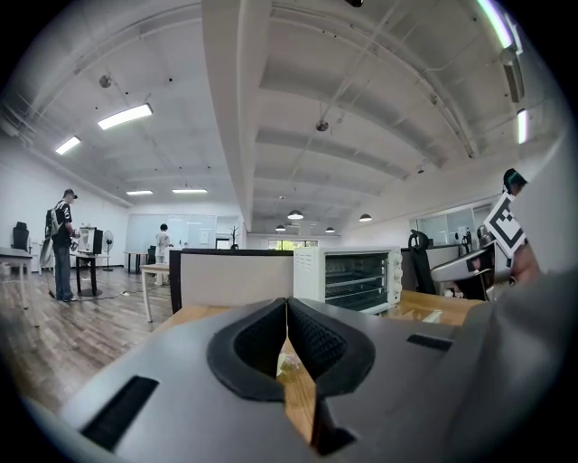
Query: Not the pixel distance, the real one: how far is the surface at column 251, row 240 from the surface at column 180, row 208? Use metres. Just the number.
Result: 3.0
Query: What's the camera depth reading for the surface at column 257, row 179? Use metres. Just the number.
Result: 4.4
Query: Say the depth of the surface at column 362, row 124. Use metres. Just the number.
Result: 2.2
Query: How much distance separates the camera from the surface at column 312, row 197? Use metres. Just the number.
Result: 5.5
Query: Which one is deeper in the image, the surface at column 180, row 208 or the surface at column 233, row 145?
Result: surface at column 180, row 208
